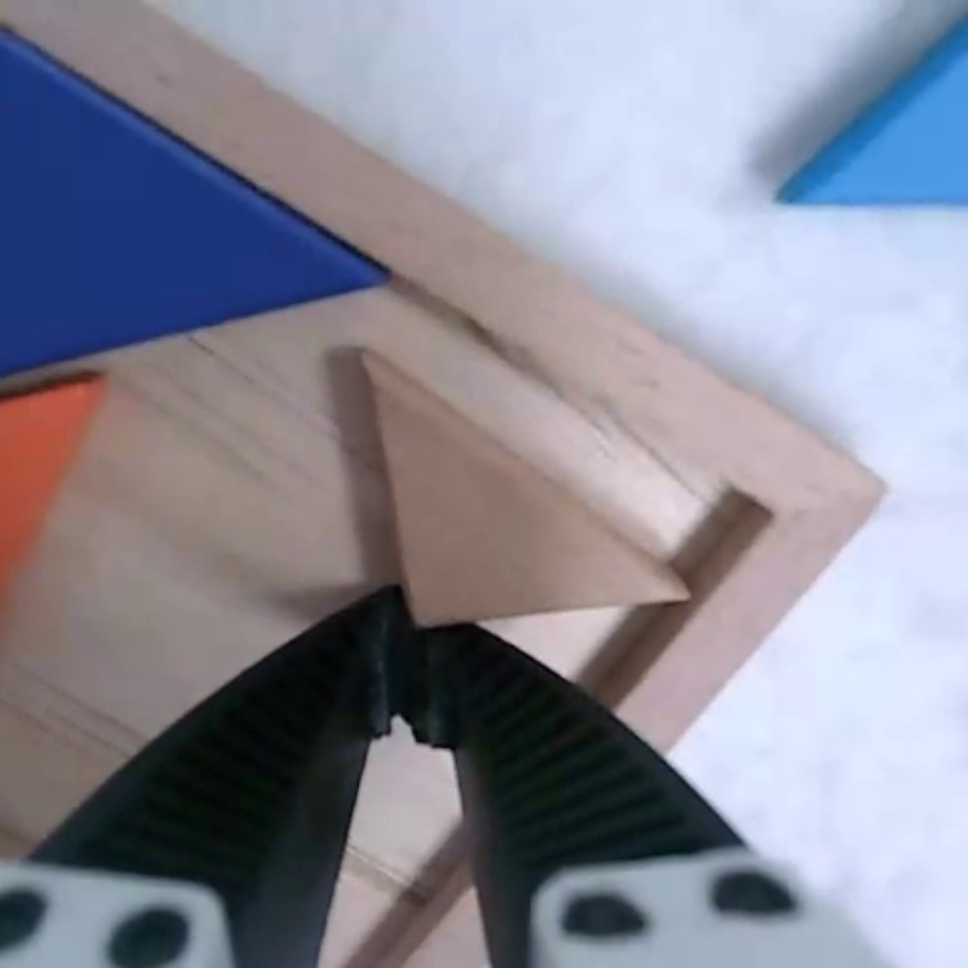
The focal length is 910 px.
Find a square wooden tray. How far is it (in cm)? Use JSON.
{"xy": [595, 353], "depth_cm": 10.5}
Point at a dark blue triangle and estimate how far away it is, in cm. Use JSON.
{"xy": [71, 222], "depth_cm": 10.3}
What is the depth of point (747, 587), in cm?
11.3
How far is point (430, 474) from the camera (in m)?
0.115
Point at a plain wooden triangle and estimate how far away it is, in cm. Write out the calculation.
Location: (495, 515)
Edges: (420, 622), (533, 467)
Size in pixels = √((533 - 420)² + (622 - 467)²) = 192 px
True size ≈ 2.4 cm
Depth = focal length × true size / size in pixels = 910 × 2.4 / 192 = 11.4 cm
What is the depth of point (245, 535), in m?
0.126
